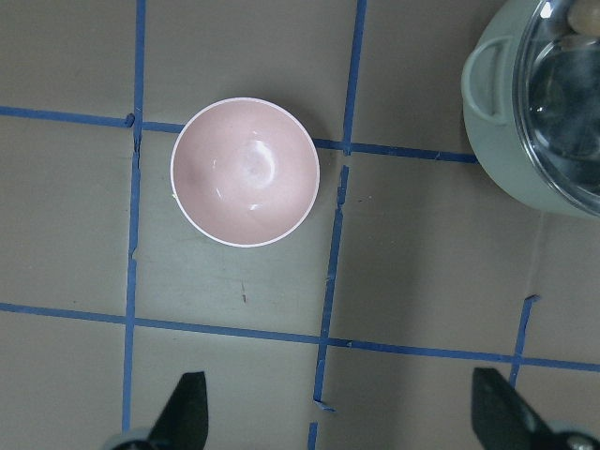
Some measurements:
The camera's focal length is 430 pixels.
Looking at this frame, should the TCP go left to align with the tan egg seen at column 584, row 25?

no

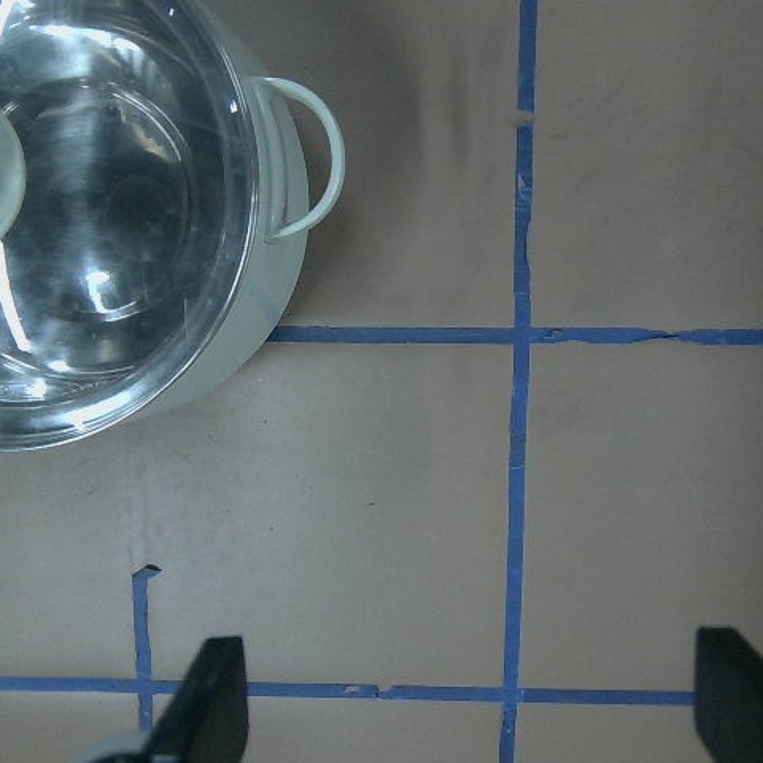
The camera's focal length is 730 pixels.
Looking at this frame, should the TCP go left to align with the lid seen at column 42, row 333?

yes

